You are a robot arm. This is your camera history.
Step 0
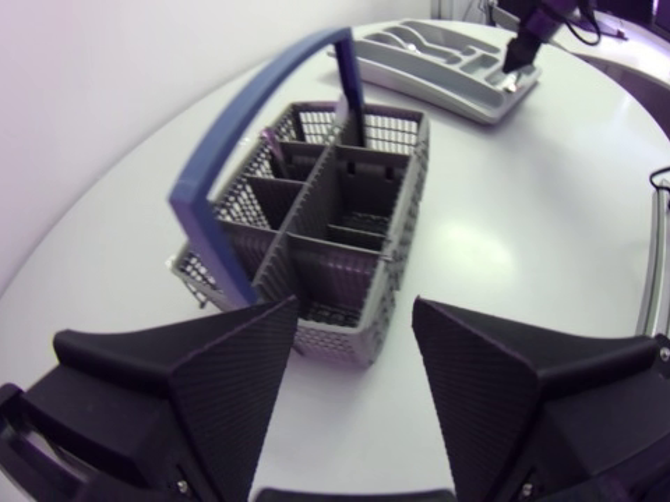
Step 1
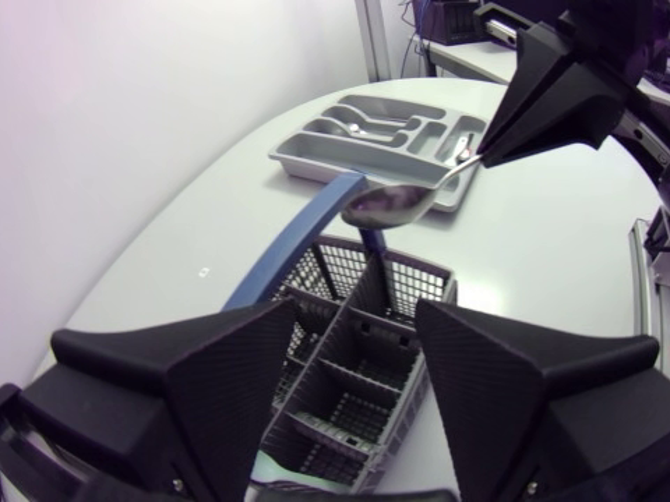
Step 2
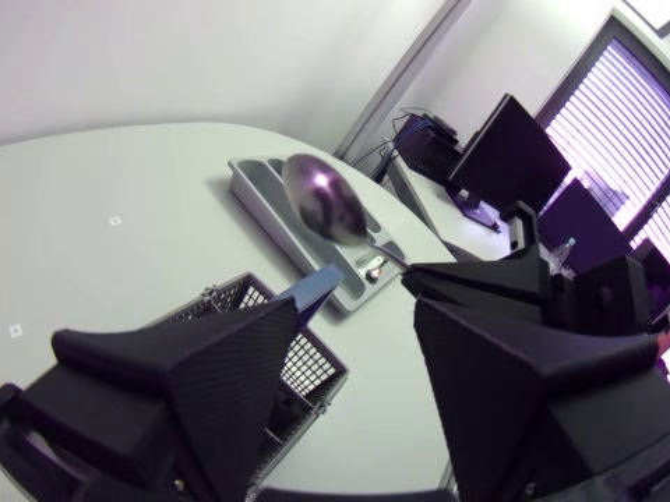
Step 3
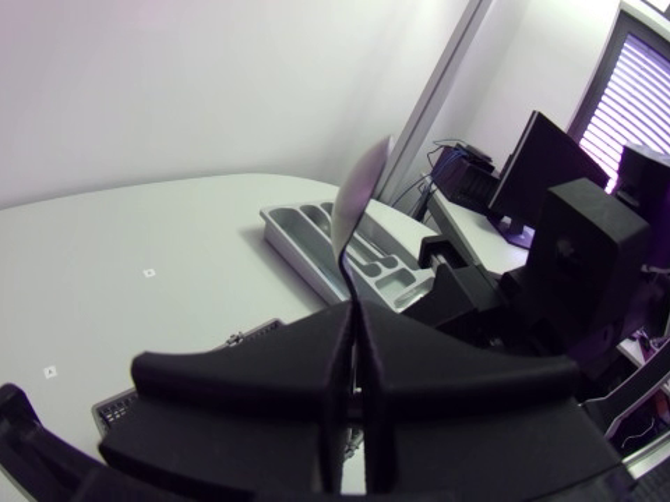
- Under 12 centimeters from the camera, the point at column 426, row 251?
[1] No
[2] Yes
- 1
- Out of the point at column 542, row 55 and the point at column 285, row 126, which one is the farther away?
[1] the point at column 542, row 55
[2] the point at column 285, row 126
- 1
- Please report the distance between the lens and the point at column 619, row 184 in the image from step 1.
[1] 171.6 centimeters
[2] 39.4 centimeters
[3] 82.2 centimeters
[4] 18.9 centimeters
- 2
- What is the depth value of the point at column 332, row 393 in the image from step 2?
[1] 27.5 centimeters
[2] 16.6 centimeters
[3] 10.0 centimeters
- 1
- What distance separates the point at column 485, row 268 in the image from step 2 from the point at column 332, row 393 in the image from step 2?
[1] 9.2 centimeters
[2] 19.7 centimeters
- 2
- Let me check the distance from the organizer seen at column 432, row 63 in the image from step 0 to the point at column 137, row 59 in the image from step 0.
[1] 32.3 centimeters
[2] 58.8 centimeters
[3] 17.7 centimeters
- 2
